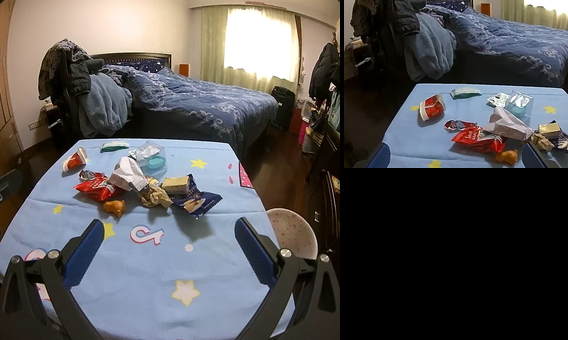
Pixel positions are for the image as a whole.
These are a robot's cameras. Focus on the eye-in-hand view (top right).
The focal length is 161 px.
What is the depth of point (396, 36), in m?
0.707
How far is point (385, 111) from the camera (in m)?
1.351
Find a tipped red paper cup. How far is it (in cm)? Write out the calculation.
Pixel: (433, 107)
Edge pixels: (419, 112), (443, 102)
Size in pixels = sqrt((443 - 419)**2 + (112 - 102)**2) = 26 px
Physical size ~ 6.8 cm
Distance = focal length * physical size / size in pixels = 161 * 6.8 / 26 = 42.1 cm
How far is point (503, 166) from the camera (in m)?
0.278
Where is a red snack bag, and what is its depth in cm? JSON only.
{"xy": [478, 140], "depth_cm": 31.1}
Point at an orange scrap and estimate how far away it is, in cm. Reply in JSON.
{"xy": [507, 156], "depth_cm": 27.6}
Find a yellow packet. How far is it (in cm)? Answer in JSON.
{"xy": [549, 128], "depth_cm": 31.8}
